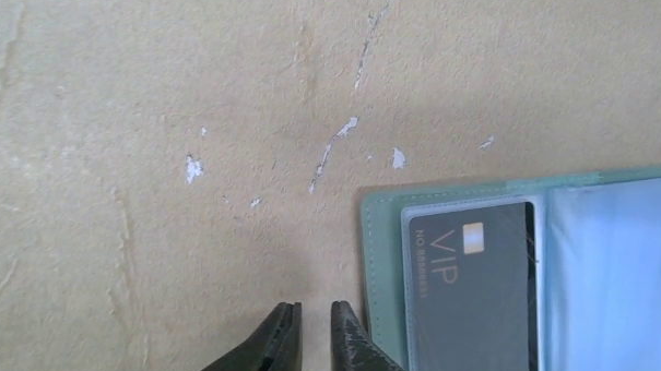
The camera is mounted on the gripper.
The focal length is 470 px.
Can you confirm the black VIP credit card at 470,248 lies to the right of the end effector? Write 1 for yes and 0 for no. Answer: 1
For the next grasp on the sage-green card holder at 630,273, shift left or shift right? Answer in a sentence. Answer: The side of the gripper that the sage-green card holder at 630,273 is on is the right.
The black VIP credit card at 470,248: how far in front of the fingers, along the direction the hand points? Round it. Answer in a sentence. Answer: In the pointing direction, the distance still to close between the jaws and the black VIP credit card at 470,248 is 0.03 metres.
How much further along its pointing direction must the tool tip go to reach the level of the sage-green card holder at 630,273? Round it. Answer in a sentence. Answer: The along-axis distance from the fingertips to the sage-green card holder at 630,273 works out to 0.04 metres.
